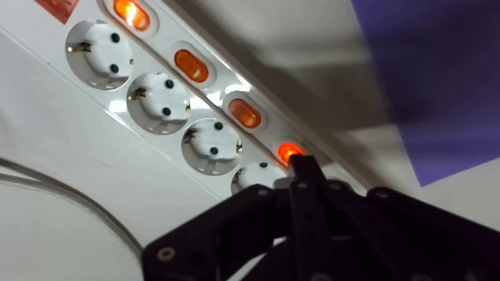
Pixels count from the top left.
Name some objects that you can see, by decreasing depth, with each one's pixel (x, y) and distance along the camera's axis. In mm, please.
- grey cable: [44, 182]; 248 mm
- white power strip: [74, 125]; 226 mm
- purple sheet: [437, 62]; 193 mm

